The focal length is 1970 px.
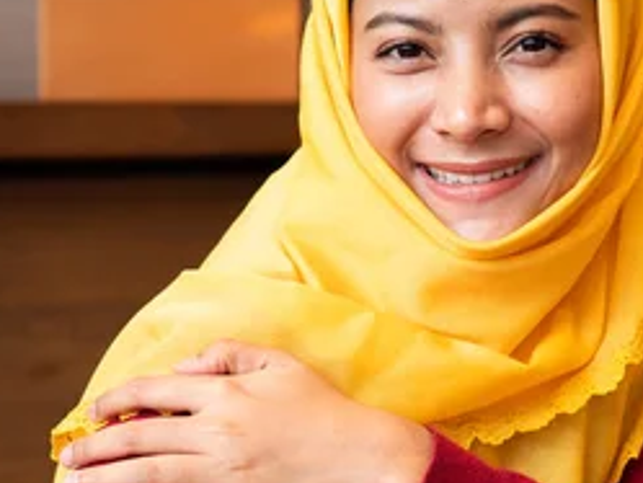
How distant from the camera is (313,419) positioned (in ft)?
3.47

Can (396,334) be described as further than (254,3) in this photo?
No

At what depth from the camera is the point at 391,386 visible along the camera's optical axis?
1.16 metres

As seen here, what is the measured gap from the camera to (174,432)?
1056 mm

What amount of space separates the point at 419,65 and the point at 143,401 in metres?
0.27

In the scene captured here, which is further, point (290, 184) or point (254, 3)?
point (254, 3)

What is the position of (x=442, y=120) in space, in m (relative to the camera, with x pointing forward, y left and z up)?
(1.17, -0.07, 0.07)

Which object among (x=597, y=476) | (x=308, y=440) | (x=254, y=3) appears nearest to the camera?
(x=308, y=440)

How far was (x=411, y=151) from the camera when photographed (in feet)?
3.92

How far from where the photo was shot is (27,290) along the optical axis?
223cm

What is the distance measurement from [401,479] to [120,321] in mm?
1298

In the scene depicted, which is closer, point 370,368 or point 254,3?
point 370,368

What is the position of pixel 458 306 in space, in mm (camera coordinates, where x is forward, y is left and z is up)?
(1193, -83, -39)

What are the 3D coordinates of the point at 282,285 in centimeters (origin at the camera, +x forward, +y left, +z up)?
(117, 2, -3)

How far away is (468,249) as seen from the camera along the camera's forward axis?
1172mm

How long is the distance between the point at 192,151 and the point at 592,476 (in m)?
1.12

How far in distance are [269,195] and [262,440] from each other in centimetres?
24

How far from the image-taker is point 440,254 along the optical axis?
118cm

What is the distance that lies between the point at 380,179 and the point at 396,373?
0.12m

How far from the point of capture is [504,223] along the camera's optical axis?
1192 mm

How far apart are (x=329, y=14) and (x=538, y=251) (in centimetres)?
20

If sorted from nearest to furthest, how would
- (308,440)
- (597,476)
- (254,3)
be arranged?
(308,440) → (597,476) → (254,3)

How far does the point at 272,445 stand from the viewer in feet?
3.44
